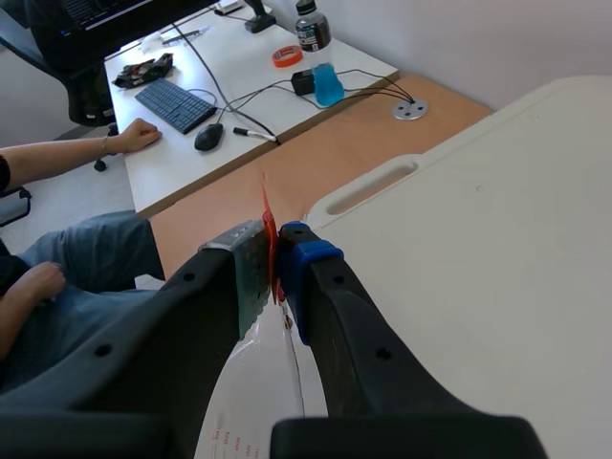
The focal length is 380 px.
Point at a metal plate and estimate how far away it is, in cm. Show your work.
Position in the image: (406, 110)
Opposite edges: (393, 109), (427, 109)
Apparent size = 427 - 393 = 34 px
Physical size ≈ 7.2 cm
Distance from the camera = focal length * physical size / apparent size = 380 * 7.2 / 34 = 80.5 cm
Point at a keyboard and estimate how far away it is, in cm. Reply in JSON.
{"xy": [182, 109], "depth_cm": 103.7}
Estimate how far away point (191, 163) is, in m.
0.870
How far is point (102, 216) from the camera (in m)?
1.107
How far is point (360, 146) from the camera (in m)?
0.759
